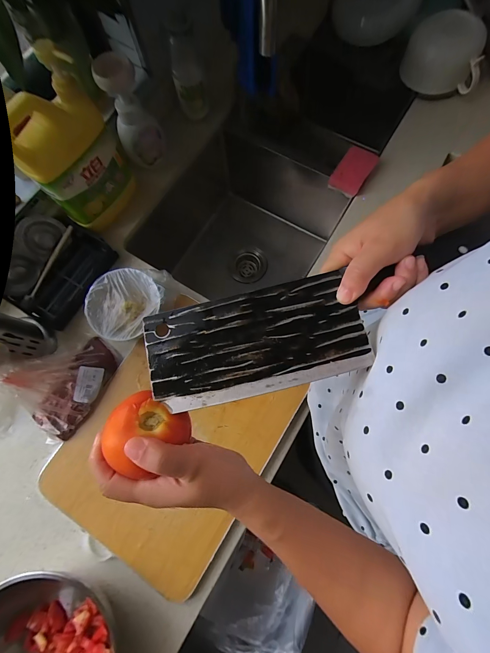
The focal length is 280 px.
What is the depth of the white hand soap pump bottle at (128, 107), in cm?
51.4
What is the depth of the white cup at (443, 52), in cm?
59.2
